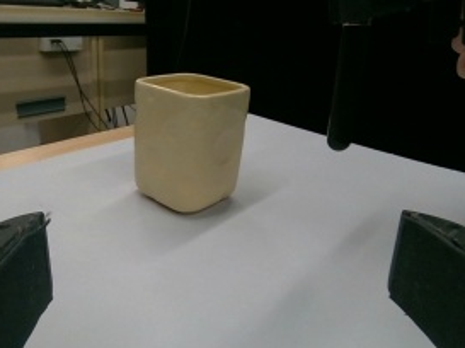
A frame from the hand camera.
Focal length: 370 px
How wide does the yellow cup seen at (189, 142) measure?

approximately 10.0 cm

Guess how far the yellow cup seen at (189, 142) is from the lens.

approximately 30.3 cm

